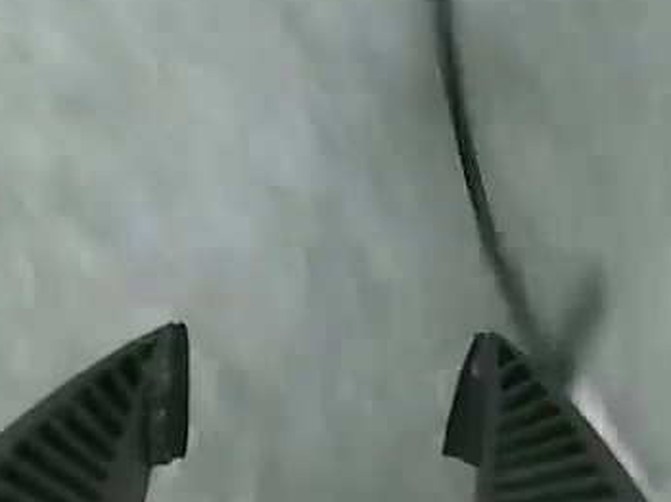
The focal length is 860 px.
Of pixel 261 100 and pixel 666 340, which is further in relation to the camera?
pixel 666 340

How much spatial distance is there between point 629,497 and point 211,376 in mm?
133

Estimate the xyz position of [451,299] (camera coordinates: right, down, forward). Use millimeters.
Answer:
(30, 13, 229)

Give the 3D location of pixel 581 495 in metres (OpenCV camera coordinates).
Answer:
(0.027, 0.027, 0.100)

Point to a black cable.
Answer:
(461,123)

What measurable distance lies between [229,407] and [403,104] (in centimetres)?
8.8

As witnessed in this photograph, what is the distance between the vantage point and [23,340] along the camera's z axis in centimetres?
20.3

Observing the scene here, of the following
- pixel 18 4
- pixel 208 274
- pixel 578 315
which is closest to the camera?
pixel 18 4

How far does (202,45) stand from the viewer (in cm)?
20.1

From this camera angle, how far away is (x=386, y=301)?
224mm

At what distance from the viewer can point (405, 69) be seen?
0.704 feet

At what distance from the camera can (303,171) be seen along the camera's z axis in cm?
21.3

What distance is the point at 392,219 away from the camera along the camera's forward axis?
22.1cm

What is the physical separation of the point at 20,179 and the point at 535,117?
12.9cm

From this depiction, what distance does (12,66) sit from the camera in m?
0.191

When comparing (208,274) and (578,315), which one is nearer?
(208,274)

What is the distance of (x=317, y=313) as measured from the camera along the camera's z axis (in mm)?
220
